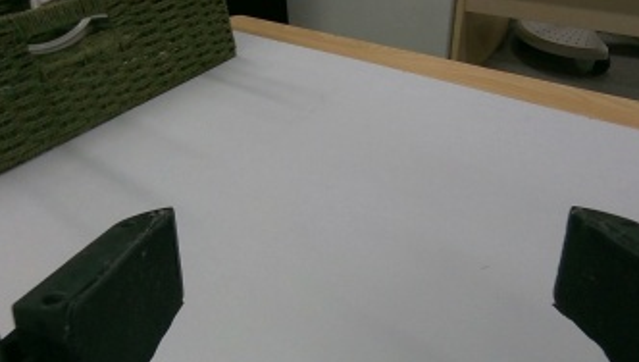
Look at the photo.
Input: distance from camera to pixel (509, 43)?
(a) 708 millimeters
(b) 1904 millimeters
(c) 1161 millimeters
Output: (b) 1904 millimeters
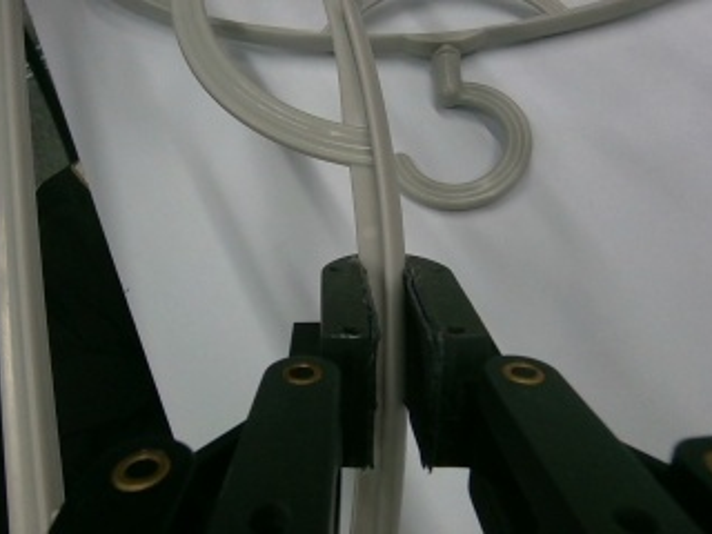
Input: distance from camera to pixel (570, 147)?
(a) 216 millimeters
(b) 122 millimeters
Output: (a) 216 millimeters
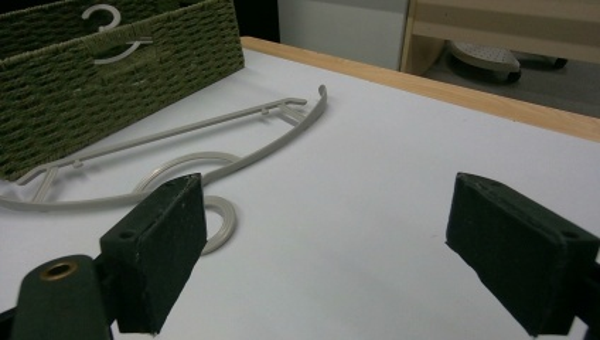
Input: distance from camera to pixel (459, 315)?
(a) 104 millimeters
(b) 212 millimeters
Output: (b) 212 millimeters
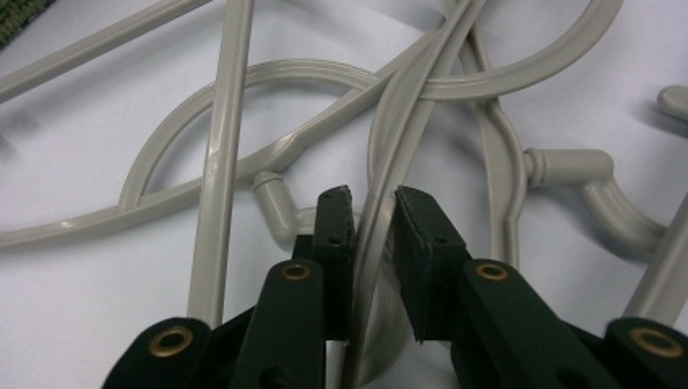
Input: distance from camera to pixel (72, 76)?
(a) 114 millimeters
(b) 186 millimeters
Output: (b) 186 millimeters
